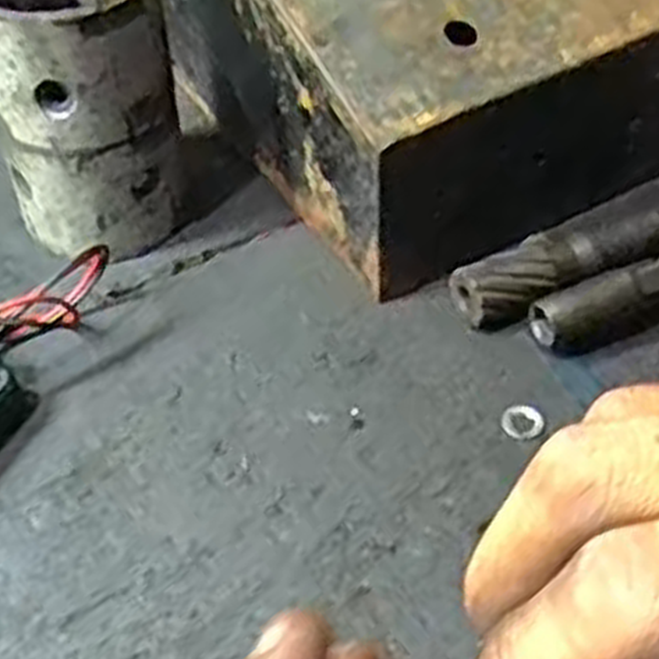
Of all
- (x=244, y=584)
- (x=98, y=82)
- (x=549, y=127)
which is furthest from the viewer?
(x=549, y=127)

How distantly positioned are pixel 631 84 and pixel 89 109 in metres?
0.222

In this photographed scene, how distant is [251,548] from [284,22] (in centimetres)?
17.7

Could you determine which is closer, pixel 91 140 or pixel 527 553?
pixel 527 553

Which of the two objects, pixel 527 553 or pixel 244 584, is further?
pixel 244 584

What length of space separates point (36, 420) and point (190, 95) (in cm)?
18.8

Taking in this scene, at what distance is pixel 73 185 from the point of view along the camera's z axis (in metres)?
0.398

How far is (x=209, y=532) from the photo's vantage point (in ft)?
1.120

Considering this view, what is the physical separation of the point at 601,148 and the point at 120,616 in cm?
27.0

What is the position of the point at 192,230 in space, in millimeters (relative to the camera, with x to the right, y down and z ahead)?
(-55, -40, 437)

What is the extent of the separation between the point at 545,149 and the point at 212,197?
5.36 inches

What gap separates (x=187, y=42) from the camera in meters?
0.472

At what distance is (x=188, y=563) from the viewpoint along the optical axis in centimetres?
33.5

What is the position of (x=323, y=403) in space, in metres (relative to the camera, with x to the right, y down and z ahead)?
(-0.002, 0.026, 0.375)

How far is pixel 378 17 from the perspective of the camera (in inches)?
14.90

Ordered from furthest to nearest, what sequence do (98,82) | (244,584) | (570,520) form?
(98,82)
(244,584)
(570,520)

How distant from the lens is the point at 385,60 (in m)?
0.369

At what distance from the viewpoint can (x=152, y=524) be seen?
1.128 feet

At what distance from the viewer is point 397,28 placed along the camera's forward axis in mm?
376

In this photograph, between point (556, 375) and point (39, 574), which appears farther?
point (556, 375)

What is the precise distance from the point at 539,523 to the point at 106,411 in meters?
0.224

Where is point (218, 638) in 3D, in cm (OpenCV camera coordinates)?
(-3.3, 9.2, 32.0)

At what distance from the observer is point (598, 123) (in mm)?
448
